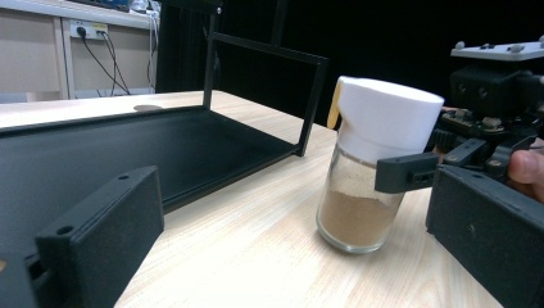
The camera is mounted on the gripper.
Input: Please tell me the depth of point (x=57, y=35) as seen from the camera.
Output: 130.7 cm.
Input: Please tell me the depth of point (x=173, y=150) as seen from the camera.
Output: 34.1 cm.
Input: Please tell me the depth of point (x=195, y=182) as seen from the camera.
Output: 28.3 cm.
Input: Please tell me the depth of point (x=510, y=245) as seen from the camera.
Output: 6.8 cm.
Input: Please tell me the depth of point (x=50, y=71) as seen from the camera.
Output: 134.7 cm.
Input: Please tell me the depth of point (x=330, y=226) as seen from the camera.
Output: 23.2 cm.
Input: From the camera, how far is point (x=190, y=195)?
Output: 25.6 cm.
